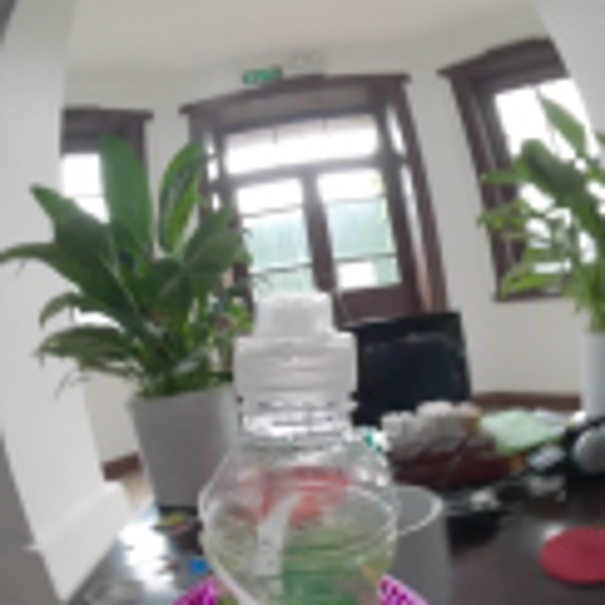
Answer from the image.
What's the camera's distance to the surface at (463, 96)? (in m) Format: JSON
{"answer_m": 3.24}
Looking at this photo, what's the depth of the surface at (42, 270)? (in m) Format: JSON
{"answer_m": 1.28}
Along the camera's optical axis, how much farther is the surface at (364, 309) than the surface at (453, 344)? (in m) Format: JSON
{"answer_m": 2.71}
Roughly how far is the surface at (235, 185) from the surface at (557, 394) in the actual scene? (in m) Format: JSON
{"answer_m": 3.24}
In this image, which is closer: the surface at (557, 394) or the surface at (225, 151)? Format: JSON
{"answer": "surface at (557, 394)"}
